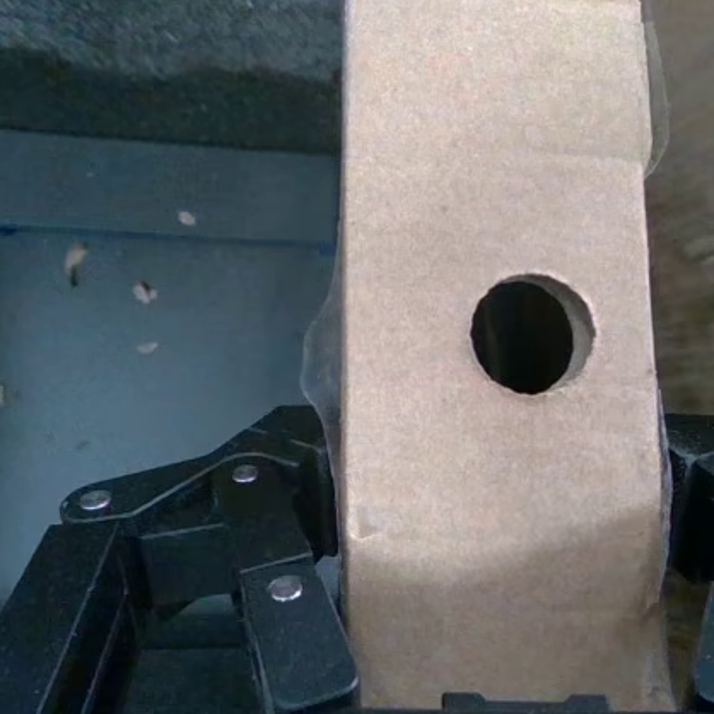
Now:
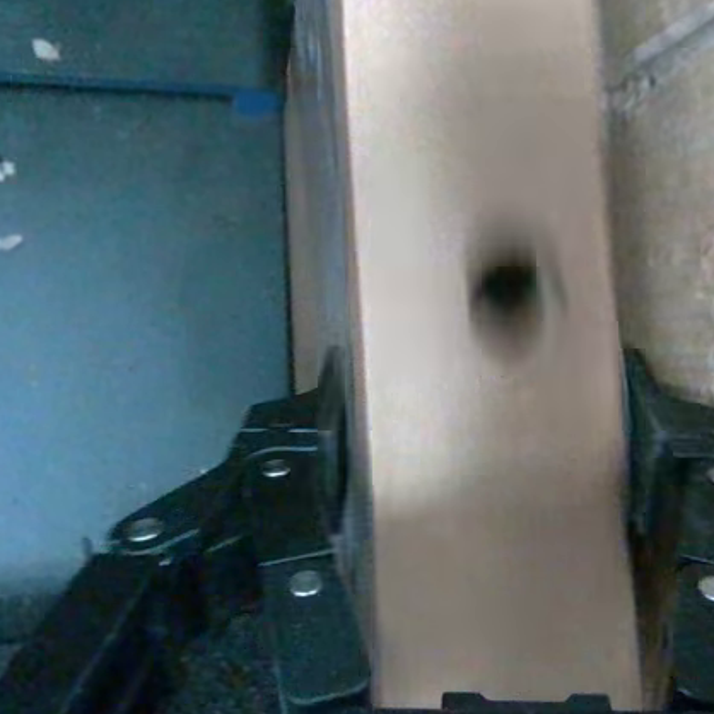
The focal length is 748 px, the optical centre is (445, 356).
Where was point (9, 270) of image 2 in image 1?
[147, 368]
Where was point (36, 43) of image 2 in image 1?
[181, 213]
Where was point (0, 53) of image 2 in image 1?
[155, 220]
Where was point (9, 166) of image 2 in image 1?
[153, 293]
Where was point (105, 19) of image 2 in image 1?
[229, 193]
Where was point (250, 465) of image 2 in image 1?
on the gripper
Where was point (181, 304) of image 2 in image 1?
[266, 399]
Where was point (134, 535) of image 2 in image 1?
on the gripper
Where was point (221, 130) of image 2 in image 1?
[305, 270]
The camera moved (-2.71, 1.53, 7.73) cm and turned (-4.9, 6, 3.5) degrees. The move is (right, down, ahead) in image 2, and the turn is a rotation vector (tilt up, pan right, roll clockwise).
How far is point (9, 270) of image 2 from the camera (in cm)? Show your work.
Match in image 1: (147, 368)
Lens distortion: small
Without the rotation = (147, 368) rotated by (4.9, -6, -3.5) degrees = (51, 325)
Parallax in y = 325 - 270 = 55 px
Pixels from centre = 325 - 356 = -31 px
Depth = (focal length × move down - pixels from centre × move ahead) / parallax = (748 × 1.53 - (-31) × 7.73) / 55 = (1144.44 - (-239.63)) / 55 = 1384.07 / 55 = 25.2 cm
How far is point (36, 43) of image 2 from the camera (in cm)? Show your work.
Match in image 1: (181, 213)
Lens distortion: small
Without the rotation = (181, 213) rotated by (4.9, -6, -3.5) degrees = (72, 157)
Parallax in y = 157 - 43 = 114 px
Pixels from centre = 157 - 356 = -199 px
Depth = (focal length × move down - pixels from centre × move ahead) / parallax = (748 × 1.53 - (-199) × 7.73) / 114 = (1144.44 - (-1538.27)) / 114 = 2682.71 / 114 = 23.5 cm
